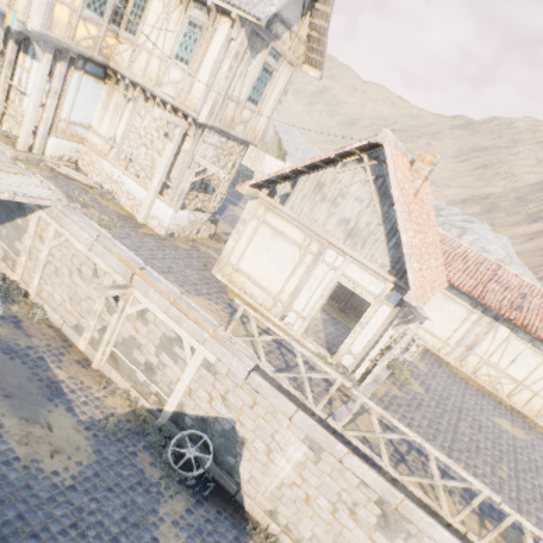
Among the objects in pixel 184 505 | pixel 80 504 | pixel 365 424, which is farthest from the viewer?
pixel 365 424

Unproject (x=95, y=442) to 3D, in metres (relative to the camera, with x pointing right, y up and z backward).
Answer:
(-4.37, -4.26, -10.23)

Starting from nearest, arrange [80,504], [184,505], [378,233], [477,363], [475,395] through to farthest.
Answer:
1. [80,504]
2. [184,505]
3. [378,233]
4. [475,395]
5. [477,363]

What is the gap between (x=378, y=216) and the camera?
12940 mm

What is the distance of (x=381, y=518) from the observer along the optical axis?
9.57 meters

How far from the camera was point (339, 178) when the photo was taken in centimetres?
1340

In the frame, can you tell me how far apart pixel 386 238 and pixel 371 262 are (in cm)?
73

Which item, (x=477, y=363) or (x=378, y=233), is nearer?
(x=378, y=233)

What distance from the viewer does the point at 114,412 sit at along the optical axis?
11318mm

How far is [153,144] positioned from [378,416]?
38.7 ft

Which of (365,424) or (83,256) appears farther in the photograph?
(83,256)

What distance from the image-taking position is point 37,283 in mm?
13849

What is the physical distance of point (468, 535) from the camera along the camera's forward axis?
8961mm

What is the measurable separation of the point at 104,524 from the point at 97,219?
9.40 metres

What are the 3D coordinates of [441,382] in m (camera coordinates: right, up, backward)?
(6.48, -4.41, -17.82)

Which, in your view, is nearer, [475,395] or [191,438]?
[191,438]

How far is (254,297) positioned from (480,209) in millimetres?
71033

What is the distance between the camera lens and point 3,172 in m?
12.9

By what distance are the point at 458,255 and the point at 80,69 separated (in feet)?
57.9

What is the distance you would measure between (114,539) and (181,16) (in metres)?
14.9

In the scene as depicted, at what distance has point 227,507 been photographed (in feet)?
35.0

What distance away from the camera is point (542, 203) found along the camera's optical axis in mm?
73147

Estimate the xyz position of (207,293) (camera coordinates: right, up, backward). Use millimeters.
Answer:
(-1988, -709, -13617)
